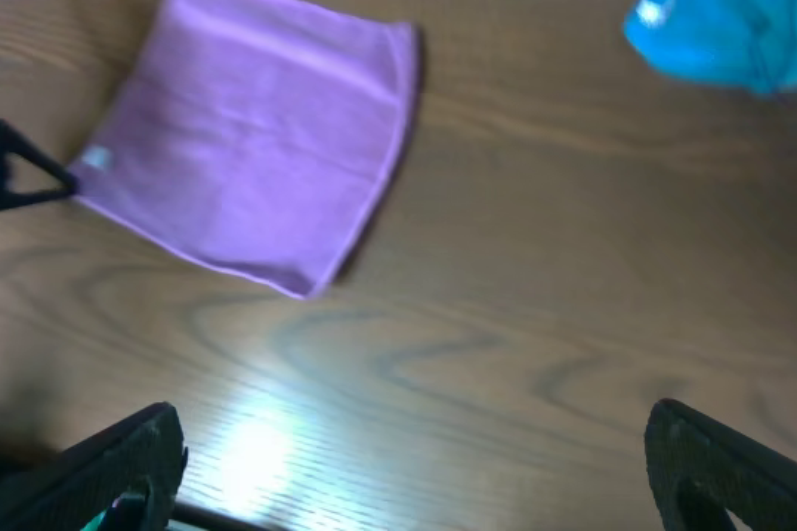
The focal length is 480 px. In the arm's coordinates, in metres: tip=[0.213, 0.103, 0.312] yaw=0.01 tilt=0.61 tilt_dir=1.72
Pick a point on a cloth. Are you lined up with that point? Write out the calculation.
Cloth: at (238, 160)
Where the gripper would land, going straight down: (446, 369)
Offset right in the picture ≈ -0.198 m
Offset up in the picture ≈ 0.197 m
Picture right, in the arm's axes = (cos(yaw), sin(yaw)) = (cos(0.01), sin(0.01)) = (1.000, 0.010)
Picture up, in the arm's axes = (-sin(yaw), cos(yaw)) = (-0.010, 1.000)
Move = offset right × picture right + offset up × picture up = -0.198 × (1.000, 0.010) + 0.197 × (-0.010, 1.000) = (-0.200, 0.195) m
Goal = tip + move = (0.213, 0.103) + (-0.200, 0.195) = (0.013, 0.298) m
Length of the move = √((-0.200)² + 0.195²) = 0.279 m
Lined up (within 0.02 m)? 0.279 ≥ 0.02, so no
